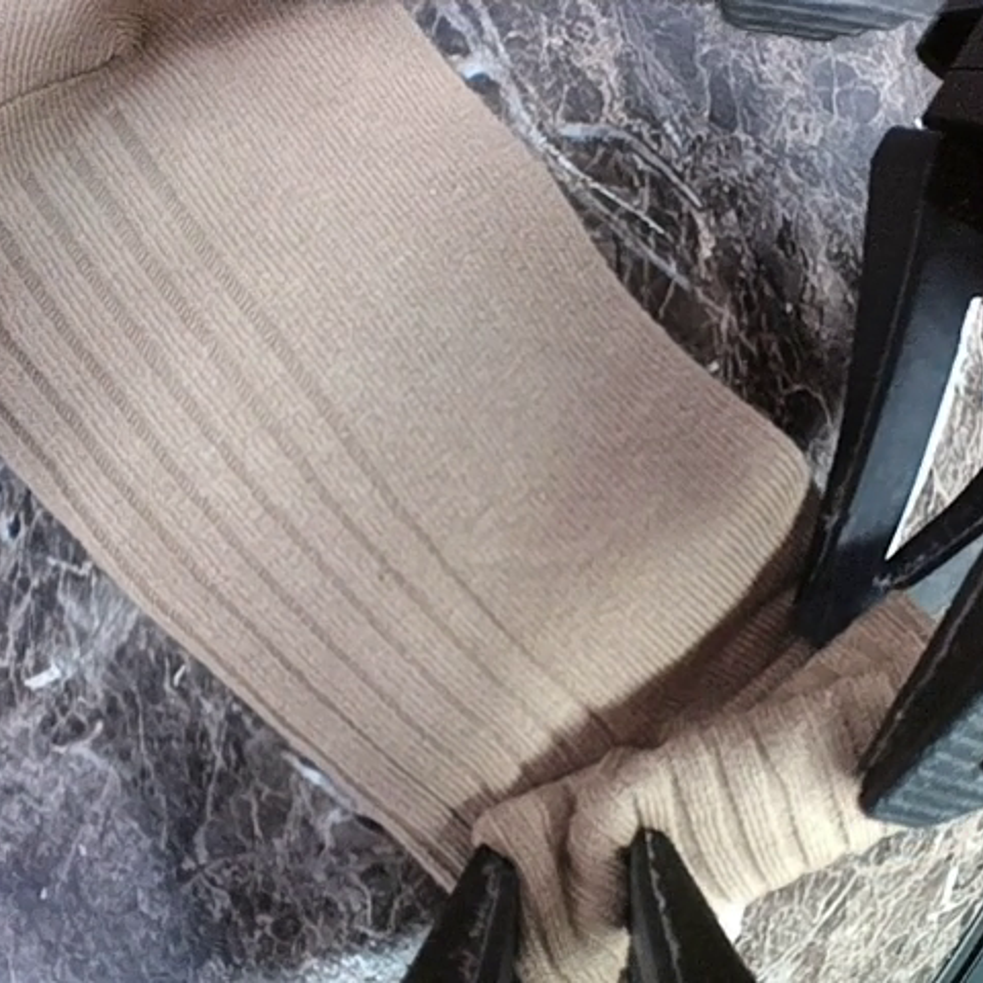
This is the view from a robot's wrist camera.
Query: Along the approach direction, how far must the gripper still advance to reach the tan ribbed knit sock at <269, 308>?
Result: The along-axis distance from the fingertips to the tan ribbed knit sock at <269, 308> works out to 2.0 centimetres.
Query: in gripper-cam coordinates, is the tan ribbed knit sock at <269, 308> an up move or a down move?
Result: To line up on the tan ribbed knit sock at <269, 308>, the camera view shows the gripper should go up.
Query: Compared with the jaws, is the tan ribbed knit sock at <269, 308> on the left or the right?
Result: Relative to the gripper, the tan ribbed knit sock at <269, 308> is on the left.
